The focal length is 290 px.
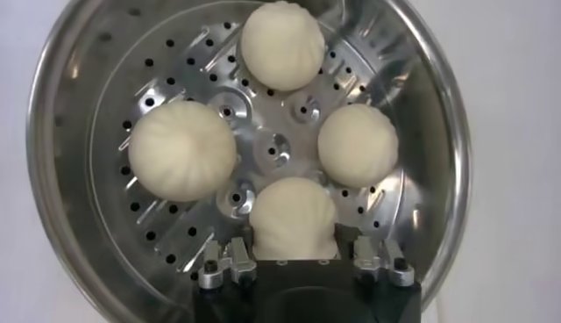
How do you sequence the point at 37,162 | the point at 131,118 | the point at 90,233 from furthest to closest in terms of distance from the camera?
1. the point at 131,118
2. the point at 90,233
3. the point at 37,162

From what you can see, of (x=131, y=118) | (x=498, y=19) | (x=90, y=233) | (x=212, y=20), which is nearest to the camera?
(x=90, y=233)

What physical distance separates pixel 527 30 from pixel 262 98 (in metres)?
0.36

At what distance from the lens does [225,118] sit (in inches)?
9.67

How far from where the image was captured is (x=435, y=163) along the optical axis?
0.828 ft

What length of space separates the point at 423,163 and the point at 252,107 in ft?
0.53

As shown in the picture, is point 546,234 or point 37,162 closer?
point 37,162

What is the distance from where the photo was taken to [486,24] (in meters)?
0.40

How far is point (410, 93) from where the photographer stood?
0.27 metres

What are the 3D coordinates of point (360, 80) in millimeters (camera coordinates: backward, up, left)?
(-283, 85, -77)

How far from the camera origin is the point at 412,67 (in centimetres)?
26.0

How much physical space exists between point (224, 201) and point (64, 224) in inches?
4.35

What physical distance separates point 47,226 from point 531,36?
515mm

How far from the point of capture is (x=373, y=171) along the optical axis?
0.23 metres

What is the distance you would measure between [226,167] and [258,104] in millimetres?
74

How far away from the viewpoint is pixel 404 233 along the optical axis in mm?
260

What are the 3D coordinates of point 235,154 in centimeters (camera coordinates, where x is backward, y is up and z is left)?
(-21.9, 1.0, 3.6)

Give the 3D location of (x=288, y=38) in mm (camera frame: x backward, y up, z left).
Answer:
(-226, 101, -5)

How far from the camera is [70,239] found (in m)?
0.14

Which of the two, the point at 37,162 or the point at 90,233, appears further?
the point at 90,233

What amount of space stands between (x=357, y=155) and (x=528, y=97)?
298 millimetres

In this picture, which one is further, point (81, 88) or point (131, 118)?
point (131, 118)

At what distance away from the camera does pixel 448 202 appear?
0.23 m
